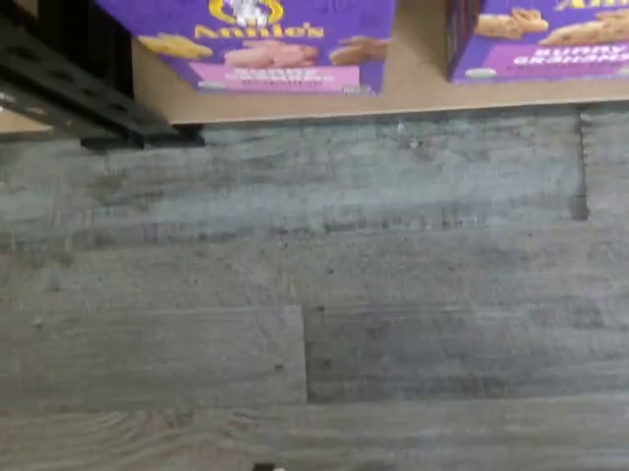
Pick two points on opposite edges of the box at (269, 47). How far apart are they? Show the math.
Real size ~ 13.3 cm
Endpoints: (148, 47), (387, 47)
Size in the image = 387 - 148 = 239 px
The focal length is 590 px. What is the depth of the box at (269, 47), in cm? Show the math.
Distance from the camera = focal length * real size / size in the image = 590 * 13.3 / 239 = 32.8 cm
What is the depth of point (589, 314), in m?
0.49
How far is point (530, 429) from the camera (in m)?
0.49
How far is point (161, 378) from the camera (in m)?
0.52
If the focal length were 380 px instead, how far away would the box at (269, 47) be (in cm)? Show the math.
Distance from the camera = focal length * real size / size in the image = 380 * 13.3 / 239 = 21.1 cm
